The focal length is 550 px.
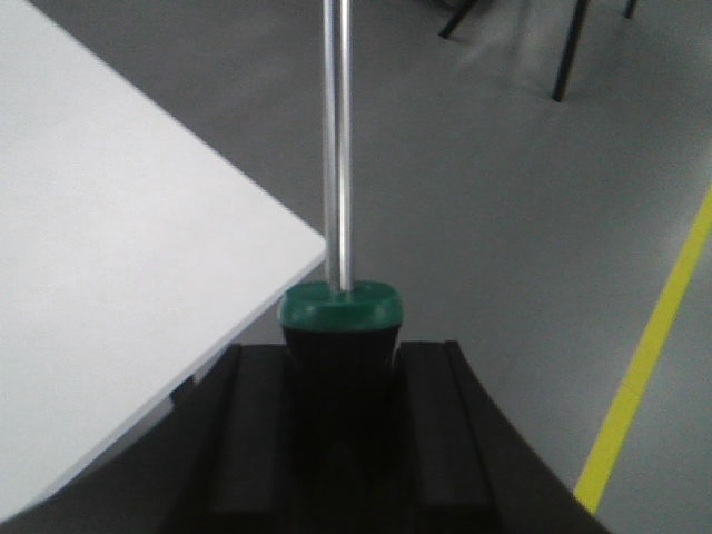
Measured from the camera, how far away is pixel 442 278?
156.0 cm

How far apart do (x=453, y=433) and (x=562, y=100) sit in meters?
2.403

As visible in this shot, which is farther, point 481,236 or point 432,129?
point 432,129

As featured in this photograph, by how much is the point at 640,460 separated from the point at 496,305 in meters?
0.501

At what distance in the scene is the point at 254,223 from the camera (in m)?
0.576

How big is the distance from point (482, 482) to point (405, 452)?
0.59 inches

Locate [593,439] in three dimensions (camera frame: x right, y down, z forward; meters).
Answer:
(0.608, 0.485, 1.355)

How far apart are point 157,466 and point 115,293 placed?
45.3 cm

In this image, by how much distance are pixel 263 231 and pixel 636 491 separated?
4.035ft

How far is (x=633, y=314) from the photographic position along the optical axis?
162.6 cm

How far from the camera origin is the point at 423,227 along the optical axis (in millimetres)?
1671

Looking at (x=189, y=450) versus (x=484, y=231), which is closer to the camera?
(x=189, y=450)

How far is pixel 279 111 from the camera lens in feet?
6.127

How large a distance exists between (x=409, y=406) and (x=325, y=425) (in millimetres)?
21

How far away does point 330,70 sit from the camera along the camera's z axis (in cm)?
10.2

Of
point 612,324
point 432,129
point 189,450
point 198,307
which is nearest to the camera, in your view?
point 189,450

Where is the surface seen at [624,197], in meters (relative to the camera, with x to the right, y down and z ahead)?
(0.981, -0.156, 1.943)

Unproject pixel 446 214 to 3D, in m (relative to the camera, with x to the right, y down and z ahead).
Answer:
(0.320, -0.087, 1.724)

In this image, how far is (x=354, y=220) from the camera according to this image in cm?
162.4

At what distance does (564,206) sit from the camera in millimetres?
1854

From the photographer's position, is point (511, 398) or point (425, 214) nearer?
point (511, 398)

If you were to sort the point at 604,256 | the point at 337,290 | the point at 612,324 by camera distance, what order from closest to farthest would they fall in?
1. the point at 337,290
2. the point at 612,324
3. the point at 604,256

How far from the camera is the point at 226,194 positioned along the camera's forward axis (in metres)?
0.594
